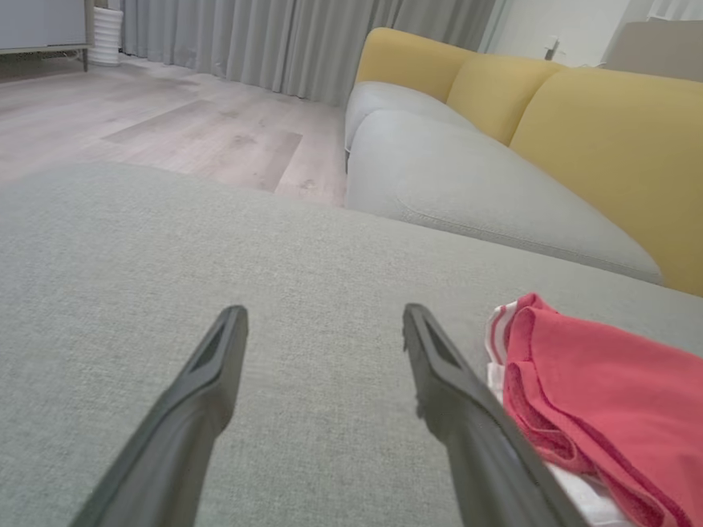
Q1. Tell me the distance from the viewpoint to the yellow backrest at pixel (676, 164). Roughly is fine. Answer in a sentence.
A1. I'd say 3 feet.

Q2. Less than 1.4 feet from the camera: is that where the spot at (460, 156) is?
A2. no

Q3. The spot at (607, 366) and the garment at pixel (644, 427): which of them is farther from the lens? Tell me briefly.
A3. the spot at (607, 366)

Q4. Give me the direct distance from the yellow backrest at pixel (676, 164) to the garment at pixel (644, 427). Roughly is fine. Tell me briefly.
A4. Just about 3 feet.

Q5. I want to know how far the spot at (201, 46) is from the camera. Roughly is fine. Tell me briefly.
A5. About 11 feet from the camera.

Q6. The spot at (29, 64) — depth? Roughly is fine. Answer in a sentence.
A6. The spot at (29, 64) sits about 8 feet away.

